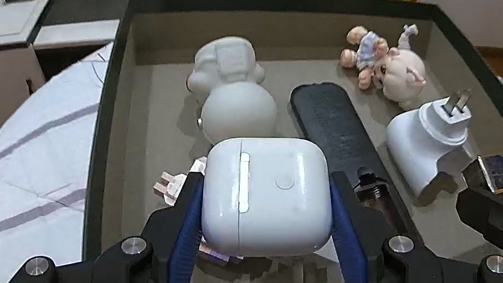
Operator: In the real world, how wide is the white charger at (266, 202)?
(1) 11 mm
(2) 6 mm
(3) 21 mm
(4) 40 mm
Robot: 4
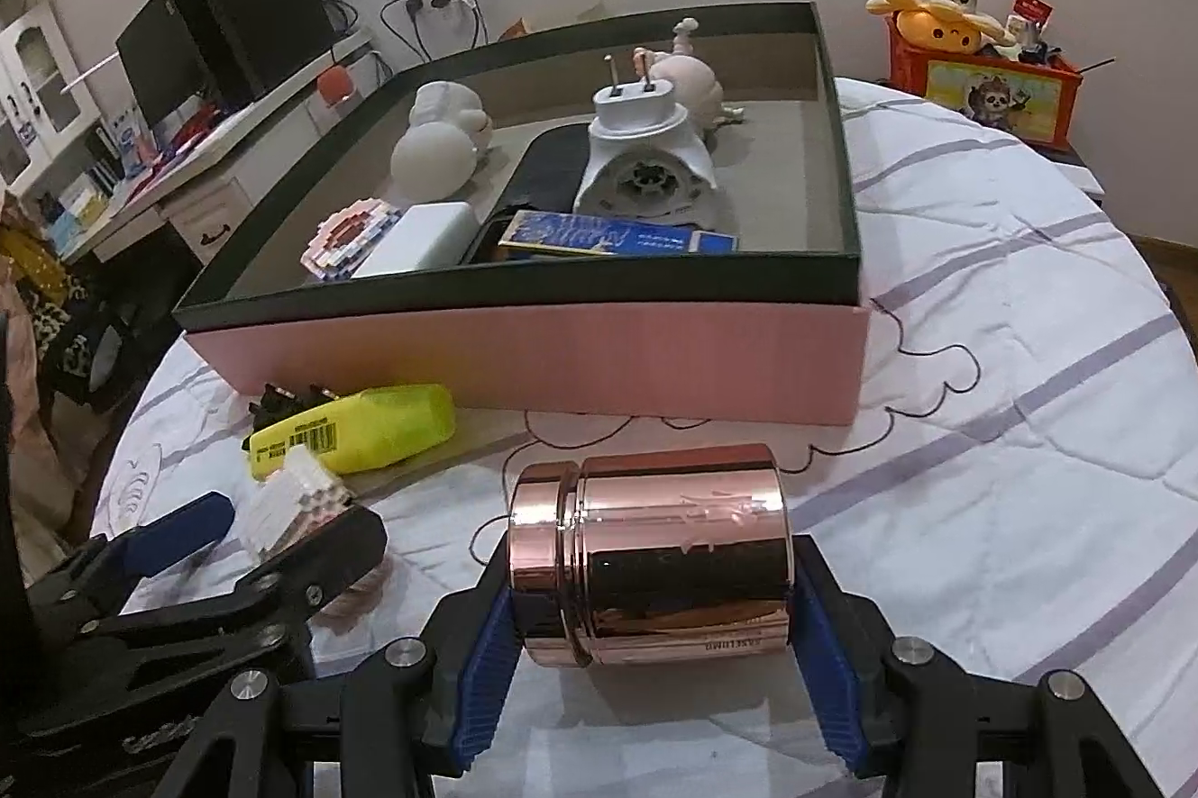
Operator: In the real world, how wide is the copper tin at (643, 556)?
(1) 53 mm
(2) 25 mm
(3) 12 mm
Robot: 1
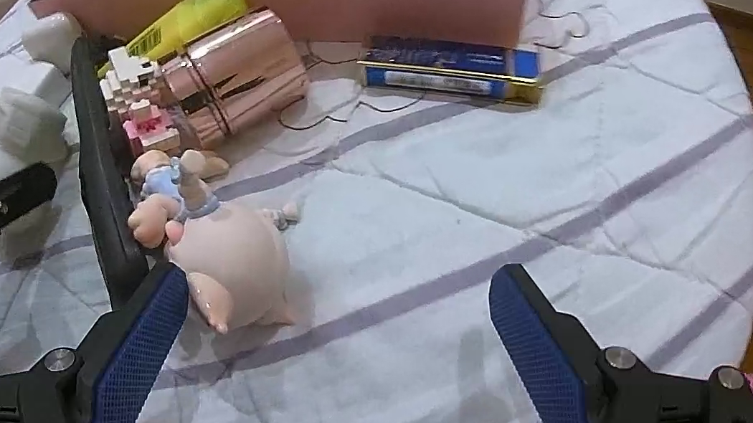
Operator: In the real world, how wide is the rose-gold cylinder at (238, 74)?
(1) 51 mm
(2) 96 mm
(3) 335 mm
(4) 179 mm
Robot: 1
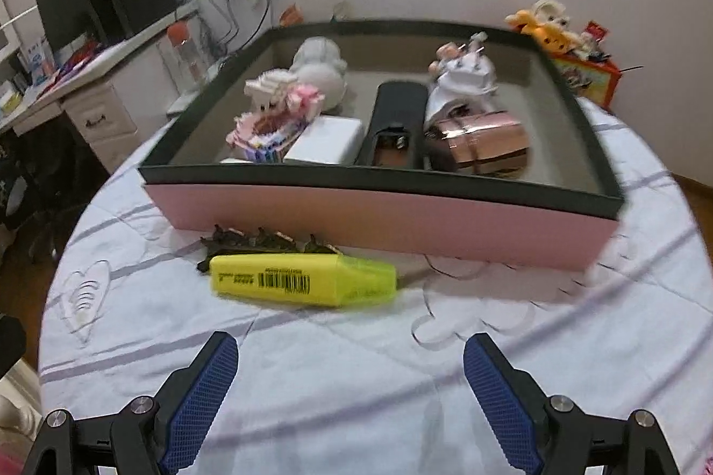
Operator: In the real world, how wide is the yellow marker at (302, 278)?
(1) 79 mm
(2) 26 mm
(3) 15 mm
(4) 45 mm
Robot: 2
